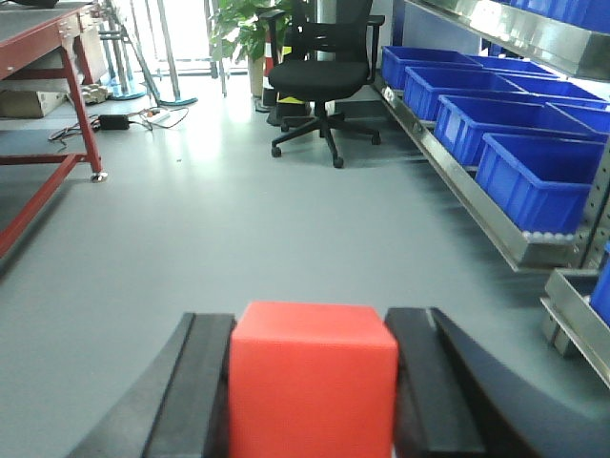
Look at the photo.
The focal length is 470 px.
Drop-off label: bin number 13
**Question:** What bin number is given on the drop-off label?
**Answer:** The drop-off label gives bin number 13.

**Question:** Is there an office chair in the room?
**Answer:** Yes, there is.

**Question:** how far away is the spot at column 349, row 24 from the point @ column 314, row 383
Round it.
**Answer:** ~2.7 metres

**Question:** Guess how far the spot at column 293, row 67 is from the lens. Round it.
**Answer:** ~2.5 metres

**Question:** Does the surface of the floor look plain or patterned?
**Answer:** Plain

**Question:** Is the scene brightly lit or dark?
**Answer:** Brightly lit

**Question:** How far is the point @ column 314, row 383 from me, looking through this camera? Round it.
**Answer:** ~0.1 metres

